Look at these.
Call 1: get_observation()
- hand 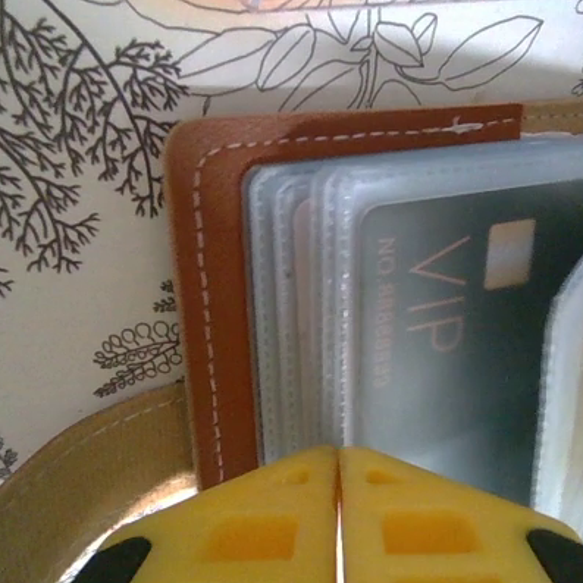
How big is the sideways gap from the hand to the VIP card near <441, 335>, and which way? Estimate: 1.6 cm right.
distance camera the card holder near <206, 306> Approximately 8.2 cm.
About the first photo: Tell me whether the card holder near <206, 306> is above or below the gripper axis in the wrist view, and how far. Just 3.0 cm up.
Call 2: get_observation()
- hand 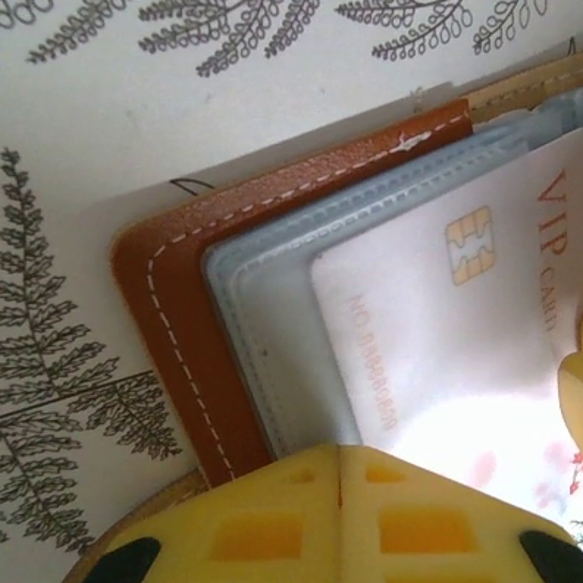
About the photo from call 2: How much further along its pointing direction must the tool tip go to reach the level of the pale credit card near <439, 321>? The pale credit card near <439, 321> is 0.9 cm ahead.
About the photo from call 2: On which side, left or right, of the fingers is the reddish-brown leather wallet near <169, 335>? My answer: left.
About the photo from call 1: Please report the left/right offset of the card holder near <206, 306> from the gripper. Just about 1.9 cm left.
